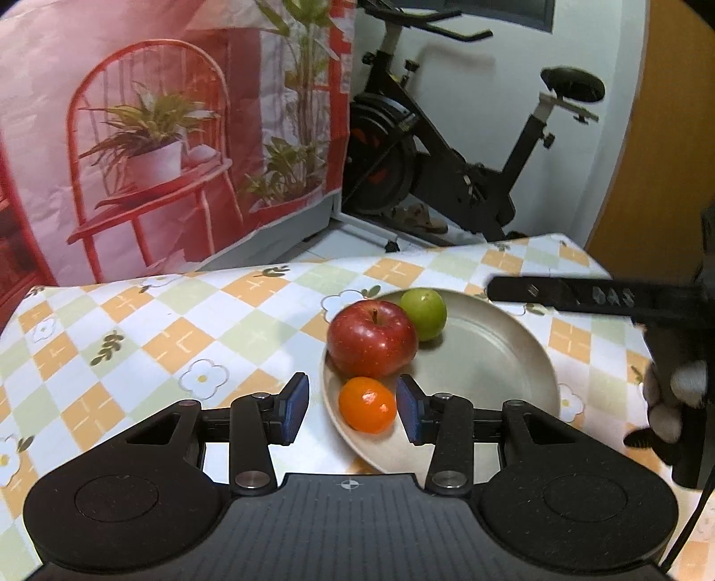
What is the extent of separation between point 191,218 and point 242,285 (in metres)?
0.519

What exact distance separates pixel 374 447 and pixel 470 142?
4.369ft

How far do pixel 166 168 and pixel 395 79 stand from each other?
825 millimetres

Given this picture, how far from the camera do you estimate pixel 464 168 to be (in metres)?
0.879

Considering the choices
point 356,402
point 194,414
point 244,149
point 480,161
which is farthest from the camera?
point 480,161

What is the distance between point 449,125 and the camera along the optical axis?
121.0 cm

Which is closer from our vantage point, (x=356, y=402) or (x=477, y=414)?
(x=477, y=414)

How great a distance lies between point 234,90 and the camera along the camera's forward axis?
2.190 ft

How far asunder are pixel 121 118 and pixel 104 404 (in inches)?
22.48

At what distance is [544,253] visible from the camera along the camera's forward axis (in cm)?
44.4

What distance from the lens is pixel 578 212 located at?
1.085m

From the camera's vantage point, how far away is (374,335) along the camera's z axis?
0.229 m

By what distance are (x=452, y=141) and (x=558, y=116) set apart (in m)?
0.472

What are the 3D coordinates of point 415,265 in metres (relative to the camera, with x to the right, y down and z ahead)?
(0.079, -0.045, 0.399)

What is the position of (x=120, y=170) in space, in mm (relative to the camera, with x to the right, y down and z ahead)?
(-475, -272, 530)

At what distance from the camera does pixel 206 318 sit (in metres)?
0.310

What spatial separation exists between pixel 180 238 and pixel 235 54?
480 mm

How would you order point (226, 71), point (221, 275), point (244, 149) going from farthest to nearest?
point (244, 149)
point (226, 71)
point (221, 275)

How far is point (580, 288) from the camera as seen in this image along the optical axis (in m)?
0.136

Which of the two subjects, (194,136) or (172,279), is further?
(194,136)

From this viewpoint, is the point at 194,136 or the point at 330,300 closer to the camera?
the point at 330,300

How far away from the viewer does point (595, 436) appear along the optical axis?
219mm

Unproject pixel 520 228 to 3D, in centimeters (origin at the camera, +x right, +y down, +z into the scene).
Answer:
(73.3, -31.9, 129.0)
